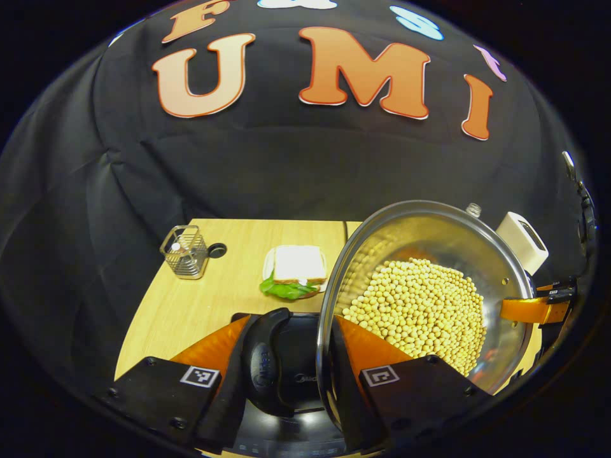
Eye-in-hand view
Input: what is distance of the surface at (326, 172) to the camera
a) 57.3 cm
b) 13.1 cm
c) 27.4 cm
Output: a
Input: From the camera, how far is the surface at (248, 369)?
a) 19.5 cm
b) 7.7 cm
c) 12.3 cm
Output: b
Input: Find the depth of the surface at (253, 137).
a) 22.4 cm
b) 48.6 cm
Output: b
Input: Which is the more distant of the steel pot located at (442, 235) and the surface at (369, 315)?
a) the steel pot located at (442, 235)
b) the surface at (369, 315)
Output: a
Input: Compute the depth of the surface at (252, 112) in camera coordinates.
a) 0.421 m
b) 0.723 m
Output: a
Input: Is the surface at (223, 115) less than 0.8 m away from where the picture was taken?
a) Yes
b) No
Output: a
